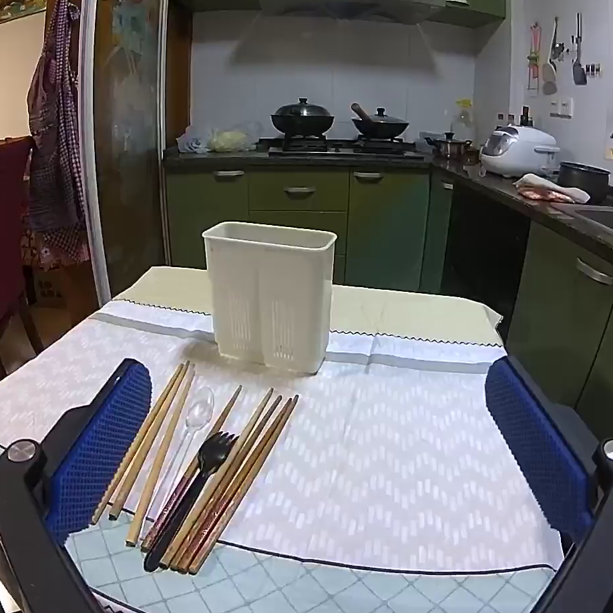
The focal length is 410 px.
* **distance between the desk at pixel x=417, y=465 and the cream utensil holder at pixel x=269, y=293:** 23.5 centimetres
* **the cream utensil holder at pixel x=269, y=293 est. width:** 14.1 centimetres
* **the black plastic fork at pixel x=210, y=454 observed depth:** 33.4 centimetres
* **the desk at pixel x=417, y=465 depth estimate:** 33.2 centimetres
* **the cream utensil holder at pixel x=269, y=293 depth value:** 44.3 centimetres
